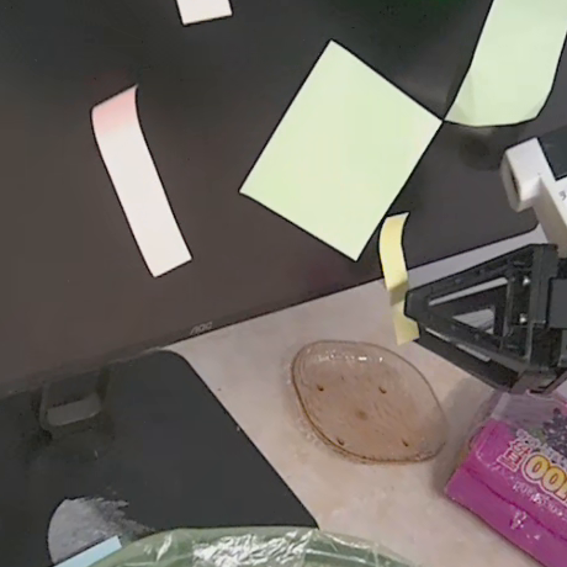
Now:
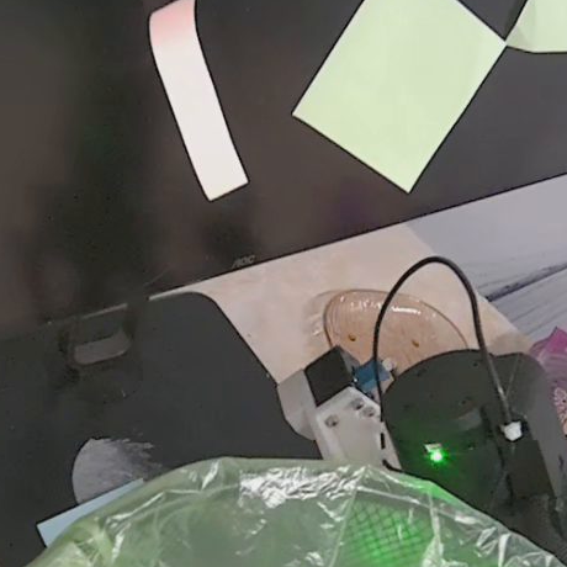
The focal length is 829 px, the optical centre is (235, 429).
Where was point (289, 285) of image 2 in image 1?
[257, 341]
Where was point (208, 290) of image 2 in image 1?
[179, 349]
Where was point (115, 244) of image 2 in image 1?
[78, 318]
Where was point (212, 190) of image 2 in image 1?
[157, 267]
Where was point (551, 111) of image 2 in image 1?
[497, 178]
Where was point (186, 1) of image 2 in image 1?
[127, 95]
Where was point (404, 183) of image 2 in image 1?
[351, 251]
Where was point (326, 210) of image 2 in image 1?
[282, 275]
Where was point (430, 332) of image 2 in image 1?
[395, 378]
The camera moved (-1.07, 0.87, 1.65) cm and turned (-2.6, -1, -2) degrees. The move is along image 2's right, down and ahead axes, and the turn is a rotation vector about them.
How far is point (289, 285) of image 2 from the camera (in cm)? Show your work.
In image 1: (257, 341)
Lens distortion: small, but non-square pixels can throw off triangulation
Depth by eye ≈ 70.4 cm
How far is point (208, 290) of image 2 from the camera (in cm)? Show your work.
In image 1: (179, 349)
Lens distortion: small, but non-square pixels can throw off triangulation
Depth by eye ≈ 66.6 cm
